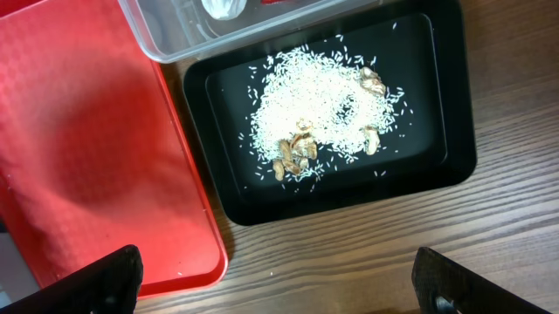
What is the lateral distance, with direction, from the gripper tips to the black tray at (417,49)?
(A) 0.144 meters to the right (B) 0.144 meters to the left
A

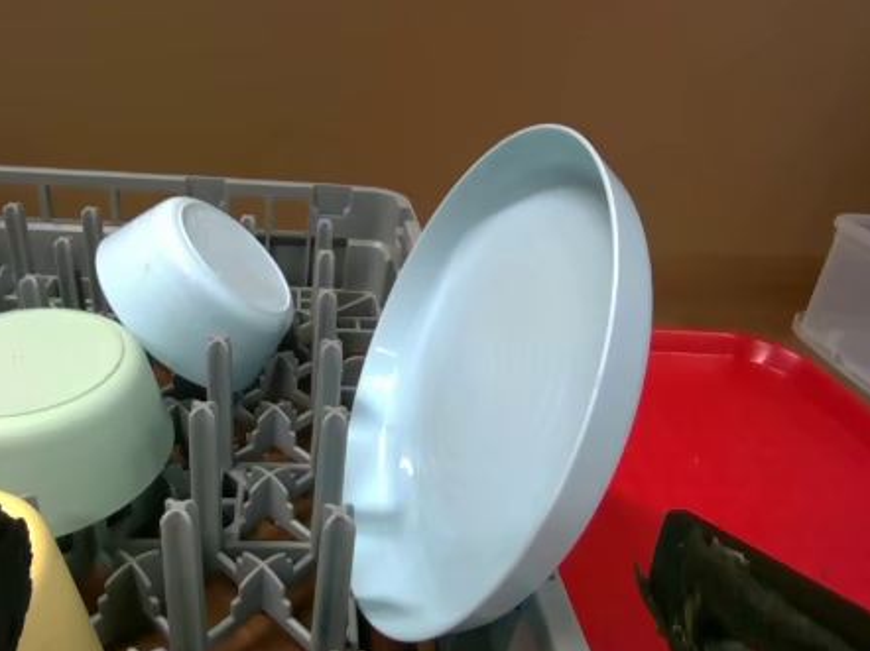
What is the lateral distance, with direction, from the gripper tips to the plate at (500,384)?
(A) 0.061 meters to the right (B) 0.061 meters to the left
A

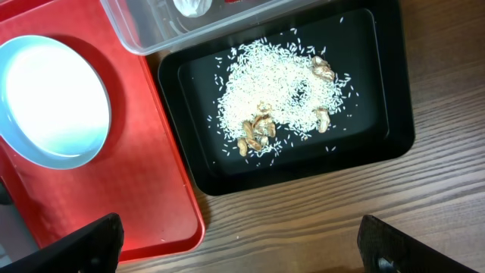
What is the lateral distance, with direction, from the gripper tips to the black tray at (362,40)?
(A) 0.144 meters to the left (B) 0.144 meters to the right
B

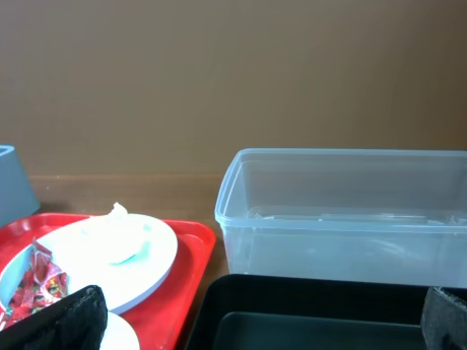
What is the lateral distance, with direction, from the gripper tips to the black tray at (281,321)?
0.016 meters to the right.

